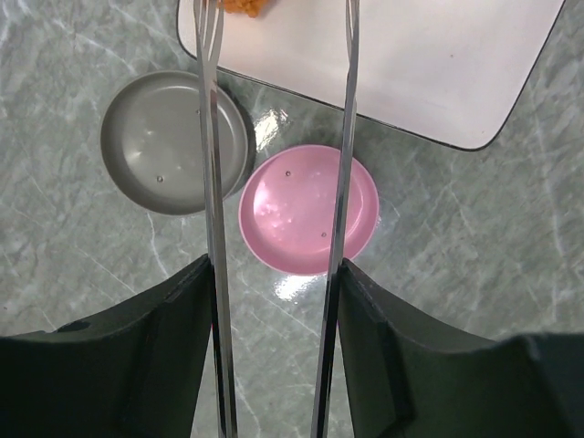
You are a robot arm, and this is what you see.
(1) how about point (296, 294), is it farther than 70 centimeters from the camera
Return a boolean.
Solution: false
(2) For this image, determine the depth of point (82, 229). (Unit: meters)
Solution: Maybe 0.334 meters.
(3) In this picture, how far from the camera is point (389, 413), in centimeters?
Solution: Its depth is about 7.0 centimeters.
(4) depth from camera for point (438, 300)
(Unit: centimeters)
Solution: 33.1 centimeters from the camera.
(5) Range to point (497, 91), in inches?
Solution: Its depth is about 10.3 inches.
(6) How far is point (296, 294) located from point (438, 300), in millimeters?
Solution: Around 133 millimeters, point to point.
